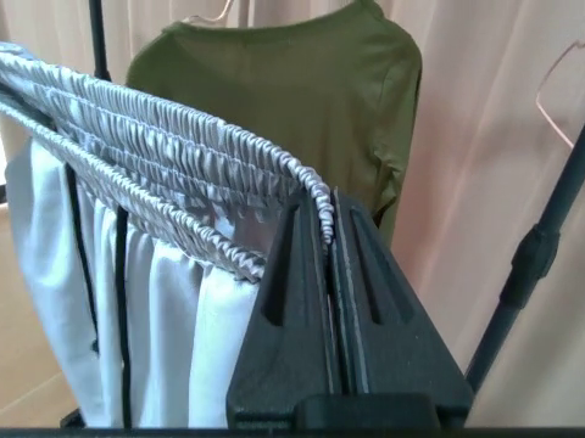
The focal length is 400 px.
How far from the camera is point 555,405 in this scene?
0.711 m

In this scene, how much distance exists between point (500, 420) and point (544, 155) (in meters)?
0.542

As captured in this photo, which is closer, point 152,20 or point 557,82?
point 557,82

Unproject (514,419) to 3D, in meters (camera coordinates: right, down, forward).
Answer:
(0.433, 0.391, 0.761)

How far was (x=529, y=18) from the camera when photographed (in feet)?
1.625

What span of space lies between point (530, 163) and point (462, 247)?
174 millimetres

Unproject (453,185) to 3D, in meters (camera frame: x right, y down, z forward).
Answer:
(0.257, -0.053, 0.628)

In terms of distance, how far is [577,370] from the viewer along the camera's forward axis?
668 mm

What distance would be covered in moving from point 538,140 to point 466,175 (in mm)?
107

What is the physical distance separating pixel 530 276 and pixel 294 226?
16.61 inches

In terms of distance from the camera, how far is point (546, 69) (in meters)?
0.510

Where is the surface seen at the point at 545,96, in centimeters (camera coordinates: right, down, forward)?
(33.7, -16.3, 52.2)

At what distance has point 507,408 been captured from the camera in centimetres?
75.4

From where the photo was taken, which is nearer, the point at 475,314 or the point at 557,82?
the point at 557,82

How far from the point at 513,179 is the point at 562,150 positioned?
72 mm

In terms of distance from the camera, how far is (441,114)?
592 millimetres

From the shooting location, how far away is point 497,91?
546mm

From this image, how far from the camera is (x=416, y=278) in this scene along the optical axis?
72.5 cm

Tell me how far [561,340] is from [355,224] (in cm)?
72.5

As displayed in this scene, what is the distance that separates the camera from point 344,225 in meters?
0.113

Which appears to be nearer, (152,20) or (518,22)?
(518,22)
